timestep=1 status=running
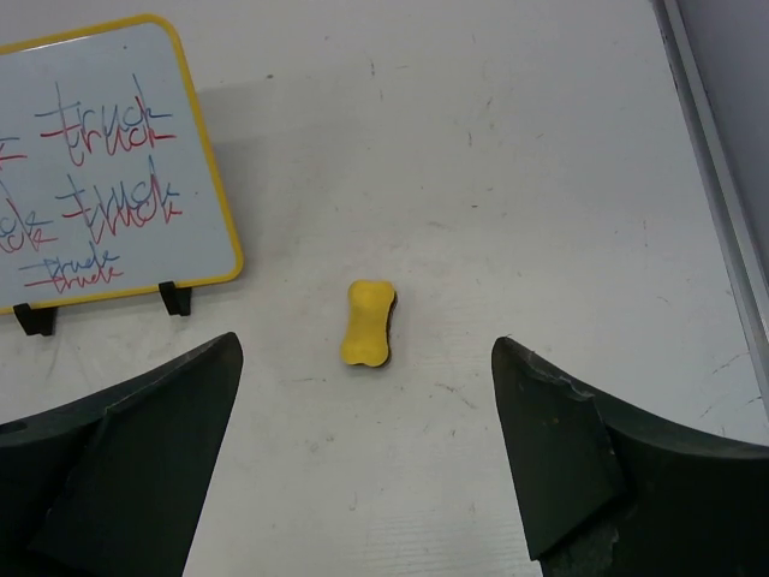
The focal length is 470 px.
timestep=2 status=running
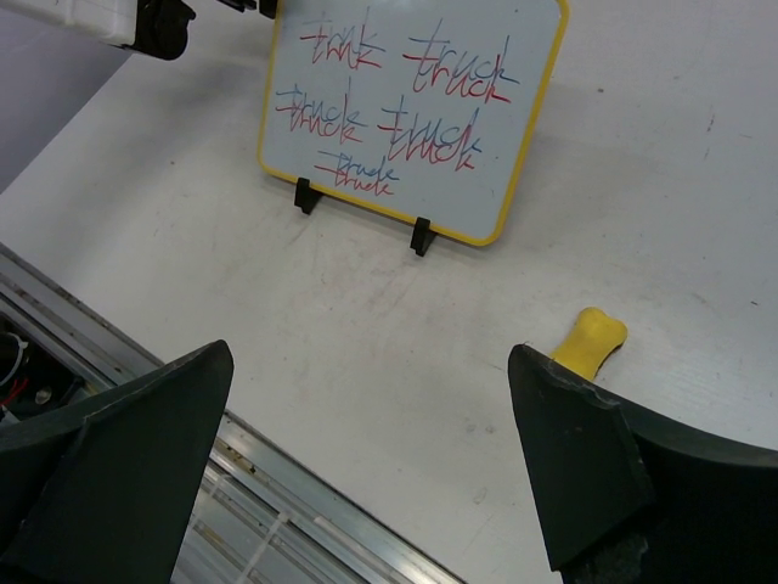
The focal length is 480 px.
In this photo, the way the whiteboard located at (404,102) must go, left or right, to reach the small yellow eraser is right.
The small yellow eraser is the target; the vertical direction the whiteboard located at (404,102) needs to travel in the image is down.
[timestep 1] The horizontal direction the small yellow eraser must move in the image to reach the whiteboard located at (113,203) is left.
